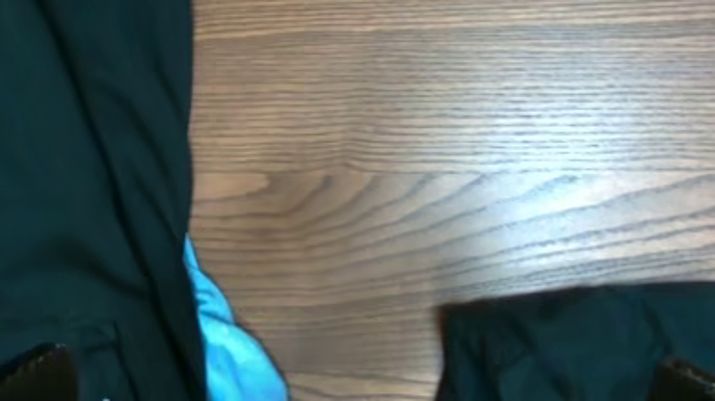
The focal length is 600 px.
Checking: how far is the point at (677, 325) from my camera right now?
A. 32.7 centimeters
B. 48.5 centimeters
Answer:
A
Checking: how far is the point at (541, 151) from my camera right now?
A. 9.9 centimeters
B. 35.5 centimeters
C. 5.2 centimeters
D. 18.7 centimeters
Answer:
B
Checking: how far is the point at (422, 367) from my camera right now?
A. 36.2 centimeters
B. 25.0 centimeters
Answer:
A
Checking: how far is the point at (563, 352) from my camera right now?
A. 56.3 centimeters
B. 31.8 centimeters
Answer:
B
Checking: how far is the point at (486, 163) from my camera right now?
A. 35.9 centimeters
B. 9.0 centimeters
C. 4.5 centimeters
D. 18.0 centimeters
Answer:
A
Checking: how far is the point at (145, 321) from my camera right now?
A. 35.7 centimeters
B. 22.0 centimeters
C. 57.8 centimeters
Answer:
A
